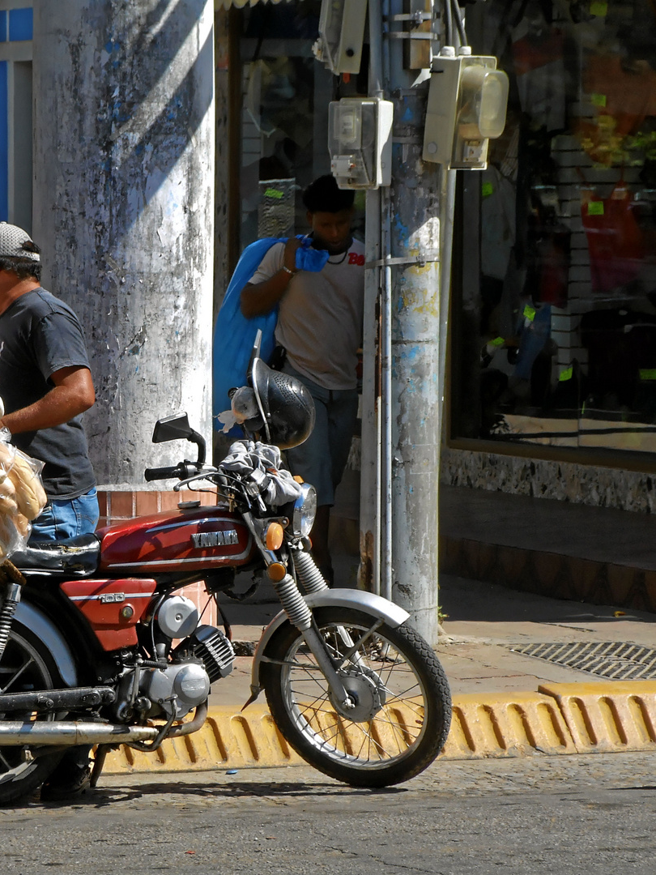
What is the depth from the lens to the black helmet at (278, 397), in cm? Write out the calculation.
Edge pixels: (261, 359), (284, 449)
True size parallel to the image plane ≈ 29.5 cm
Size in pixels = √((284 − 261)² + (449 − 359)²) = 93 px
Focal length ≈ 3370 px
Depth = focal length × true size ÷ size in pixels = 3370 × 29.5 ÷ 93 = 1069.0 cm
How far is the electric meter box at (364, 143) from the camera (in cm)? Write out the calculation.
Edge pixels: (359, 97), (359, 189)
True size parallel to the image plane ≈ 36.8 cm
Size in pixels = 189 − 97 = 92 px
Depth = focal length × true size ÷ size in pixels = 3370 × 36.8 ÷ 92 = 1348.0 cm
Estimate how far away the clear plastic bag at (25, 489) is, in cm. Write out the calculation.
Edge pixels: (21, 452), (32, 520)
True size parallel to the image plane ≈ 19.8 cm
Size in pixels = √((32 − 21)² + (520 − 452)²) = 69 px
Depth = focal length × true size ÷ size in pixels = 3370 × 19.8 ÷ 69 = 967.0 cm
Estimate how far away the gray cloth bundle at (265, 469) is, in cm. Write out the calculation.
Edge pixels: (233, 443), (294, 501)
True size parallel to the image plane ≈ 26.1 cm
Size in pixels = √((294 − 233)² + (501 − 443)²) = 84 px
Depth = focal length × true size ÷ size in pixels = 3370 × 26.1 ÷ 84 = 1047.1 cm
